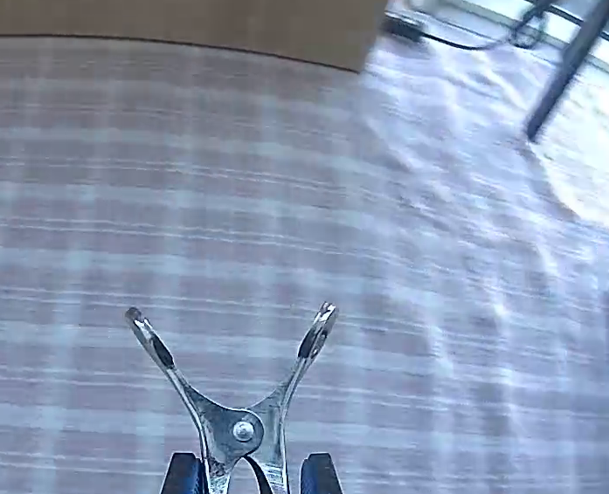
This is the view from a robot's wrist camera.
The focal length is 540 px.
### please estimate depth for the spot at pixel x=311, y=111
336 mm

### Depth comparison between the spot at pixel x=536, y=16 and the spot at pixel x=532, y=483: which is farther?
the spot at pixel x=536, y=16

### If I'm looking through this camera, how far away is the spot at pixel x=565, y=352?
307 mm

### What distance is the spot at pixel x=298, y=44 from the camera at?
366 mm

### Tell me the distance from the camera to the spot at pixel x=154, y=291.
249 mm

